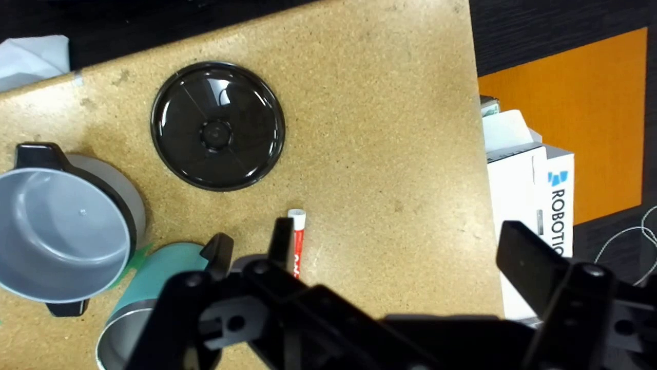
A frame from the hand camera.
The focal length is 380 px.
**Question:** What's the depth to the black lid near [217, 126]?
**Answer:** Roughly 34.0 cm from the viewpoint.

**Question:** Any idea how wide the black lid near [217, 126] is?
**Answer:** I'd put it at 12.0 cm.

